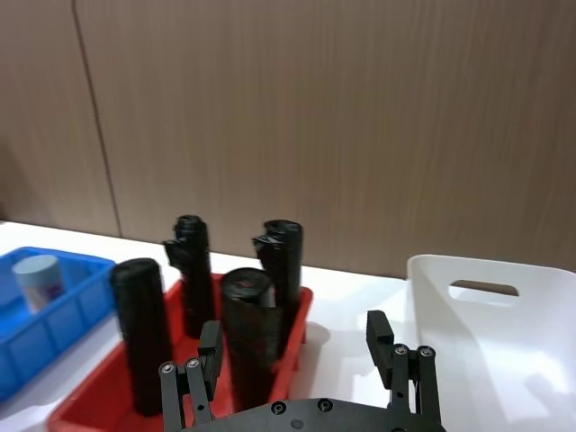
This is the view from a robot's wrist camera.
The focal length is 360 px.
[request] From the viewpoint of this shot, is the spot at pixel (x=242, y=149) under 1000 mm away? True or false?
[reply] true
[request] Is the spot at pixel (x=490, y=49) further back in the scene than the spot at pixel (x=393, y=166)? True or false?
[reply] false
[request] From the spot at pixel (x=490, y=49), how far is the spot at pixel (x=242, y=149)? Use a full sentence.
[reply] The direct distance between the spot at pixel (x=490, y=49) and the spot at pixel (x=242, y=149) works out to 376 mm.
